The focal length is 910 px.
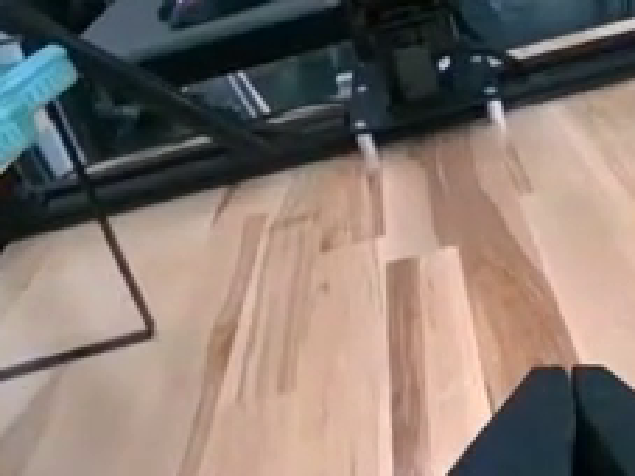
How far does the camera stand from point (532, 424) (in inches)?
3.28

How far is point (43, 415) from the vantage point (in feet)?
1.703

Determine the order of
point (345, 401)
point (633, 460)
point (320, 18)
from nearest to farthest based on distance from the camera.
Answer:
point (633, 460)
point (345, 401)
point (320, 18)

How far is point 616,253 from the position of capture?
1.546 ft

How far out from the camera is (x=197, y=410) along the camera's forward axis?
47.1 centimetres

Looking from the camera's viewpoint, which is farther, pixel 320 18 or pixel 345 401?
pixel 320 18

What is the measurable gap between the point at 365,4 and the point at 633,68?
227 millimetres

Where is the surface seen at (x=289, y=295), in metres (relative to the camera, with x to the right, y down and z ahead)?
(-0.014, 0.034, 0.553)

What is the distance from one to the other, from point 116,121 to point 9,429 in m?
0.378

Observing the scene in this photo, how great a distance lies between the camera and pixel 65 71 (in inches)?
16.66

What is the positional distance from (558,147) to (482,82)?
0.128 metres

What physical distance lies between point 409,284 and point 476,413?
0.139 m

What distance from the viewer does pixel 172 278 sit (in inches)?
24.91

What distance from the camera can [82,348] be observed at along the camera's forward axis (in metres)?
0.577

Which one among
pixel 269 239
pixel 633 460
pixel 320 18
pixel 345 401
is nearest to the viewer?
pixel 633 460

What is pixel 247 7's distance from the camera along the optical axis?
3.809 ft

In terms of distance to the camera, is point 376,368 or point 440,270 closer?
point 376,368

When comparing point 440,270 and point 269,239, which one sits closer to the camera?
point 440,270

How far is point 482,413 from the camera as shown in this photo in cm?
38.8

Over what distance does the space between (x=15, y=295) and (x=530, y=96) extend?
42.0cm

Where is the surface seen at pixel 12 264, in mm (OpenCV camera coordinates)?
(-231, 21, 761)

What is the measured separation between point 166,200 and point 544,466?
735mm

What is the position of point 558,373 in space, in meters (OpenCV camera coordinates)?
(0.027, 0.015, 0.099)
